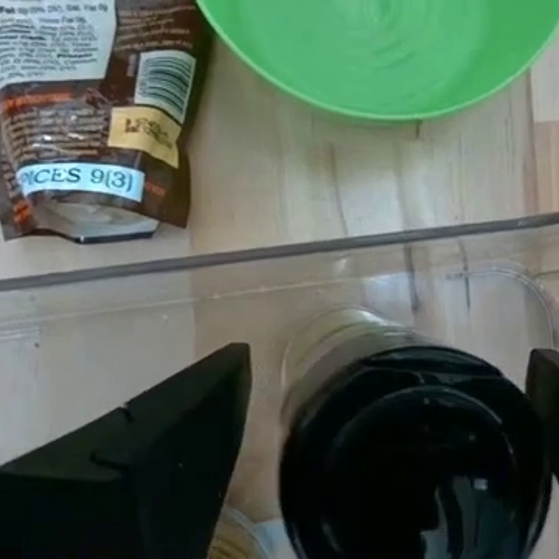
The brown food packet stays where it is. Does the green bowl seen at (378, 59) need to be moved left or right to reach it? Answer in JSON.
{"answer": "left"}
If we drive the gripper forward 4 cm, do the fingertips stop short of the point where they'd be even with the brown food packet? Answer in JSON.
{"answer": true}
Determine whether a 8 cm forward translation of the gripper moves the fingertips beyond the point level with the green bowl seen at (378, 59). Answer in JSON.
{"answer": false}
